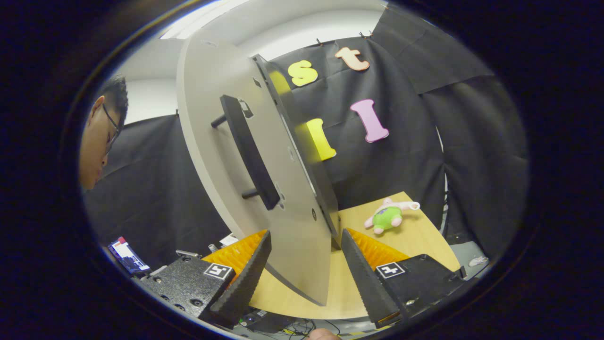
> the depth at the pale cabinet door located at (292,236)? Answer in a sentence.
In this image, the depth of the pale cabinet door located at (292,236) is roughly 22.4 centimeters.
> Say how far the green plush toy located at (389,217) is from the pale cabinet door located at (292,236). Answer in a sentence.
The distance separating the green plush toy located at (389,217) and the pale cabinet door located at (292,236) is roughly 39.5 centimeters.
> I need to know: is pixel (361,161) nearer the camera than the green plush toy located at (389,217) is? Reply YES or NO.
NO
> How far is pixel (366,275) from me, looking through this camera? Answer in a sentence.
The range from the camera to pixel (366,275) is 6.9 centimeters.
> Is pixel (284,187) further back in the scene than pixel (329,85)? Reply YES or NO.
NO
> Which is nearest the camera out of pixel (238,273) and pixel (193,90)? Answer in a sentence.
Of pixel (193,90) and pixel (238,273), the one nearer the lens is pixel (238,273).
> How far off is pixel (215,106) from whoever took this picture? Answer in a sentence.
Looking through the camera, pixel (215,106) is about 14.3 centimeters away.
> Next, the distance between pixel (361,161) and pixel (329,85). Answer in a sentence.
The direct distance between pixel (361,161) and pixel (329,85) works out to 52.5 centimeters.
